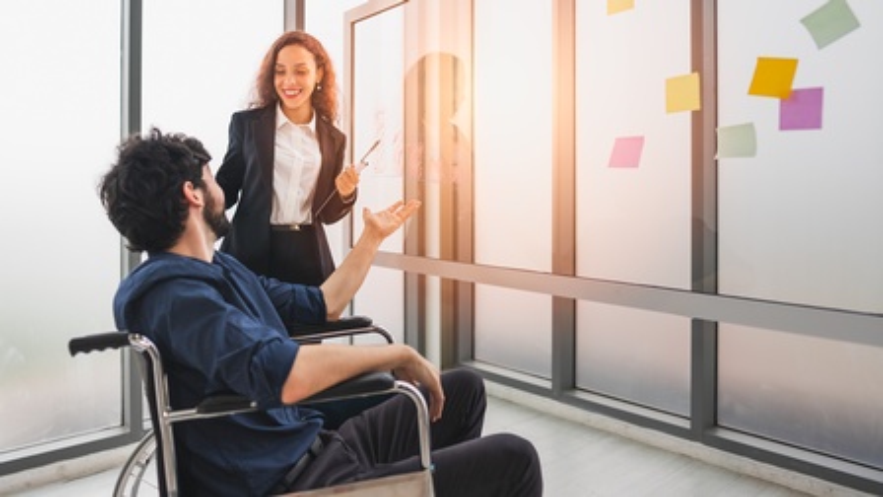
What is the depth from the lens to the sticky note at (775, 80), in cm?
199.4
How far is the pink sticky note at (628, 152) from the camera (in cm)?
250.4
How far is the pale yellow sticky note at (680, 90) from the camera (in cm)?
221.9
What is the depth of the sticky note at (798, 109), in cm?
194.5
